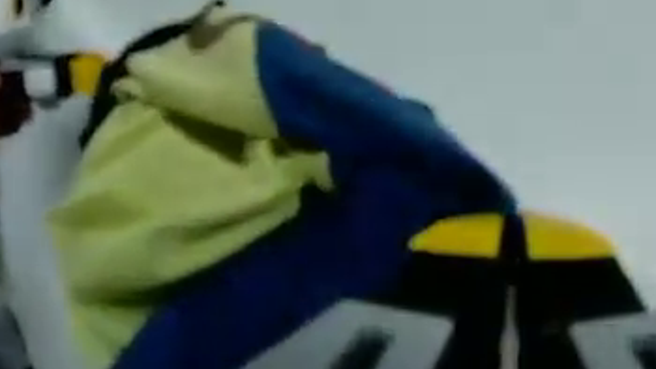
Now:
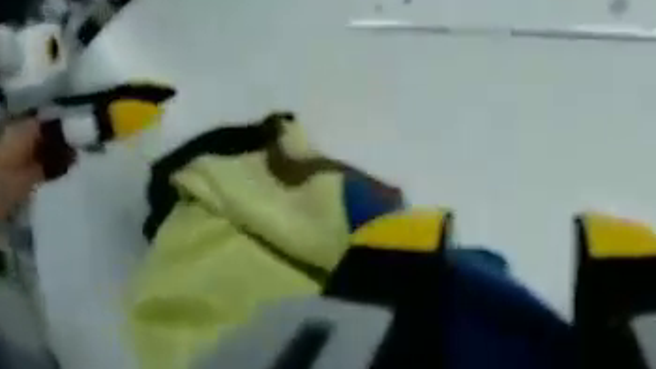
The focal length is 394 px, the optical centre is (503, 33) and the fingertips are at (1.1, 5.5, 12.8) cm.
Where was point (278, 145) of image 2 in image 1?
[202, 22]
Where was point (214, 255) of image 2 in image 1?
[140, 147]
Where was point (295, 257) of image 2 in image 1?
[208, 123]
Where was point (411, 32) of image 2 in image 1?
out of view
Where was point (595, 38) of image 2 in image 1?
out of view
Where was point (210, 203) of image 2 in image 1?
[141, 96]
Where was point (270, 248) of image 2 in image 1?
[189, 126]
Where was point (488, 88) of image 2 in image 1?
out of view
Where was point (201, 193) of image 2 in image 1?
[135, 90]
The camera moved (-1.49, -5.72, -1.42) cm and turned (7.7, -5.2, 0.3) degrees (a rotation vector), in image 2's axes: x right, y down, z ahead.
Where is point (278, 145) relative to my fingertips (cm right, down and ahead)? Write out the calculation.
In image 1: (202, 22)
Lens distortion: too large to triangulate
Depth by eye: about 23.4 cm
Right of the camera: about -15.7 cm
Down from the camera: about 7.8 cm
From the fingertips = (right, down, depth) - fingertips = (-15.7, 7.8, 23.4) - (1.1, 5.5, 12.8) = (-16.8, 2.3, 10.6) cm
Is that point where the fingertips would close? no
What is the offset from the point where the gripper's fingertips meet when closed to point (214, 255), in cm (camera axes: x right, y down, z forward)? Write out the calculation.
In image 1: (140, 147)
Lens distortion: too large to triangulate
Depth by eye: about 18.7 cm
Right of the camera: about -20.3 cm
Down from the camera: about 15.6 cm
From the fingertips = (right, down, depth) - fingertips = (-20.3, 15.6, 18.7) - (1.1, 5.5, 12.8) = (-21.4, 10.1, 5.9) cm
Is that point where the fingertips would close? no
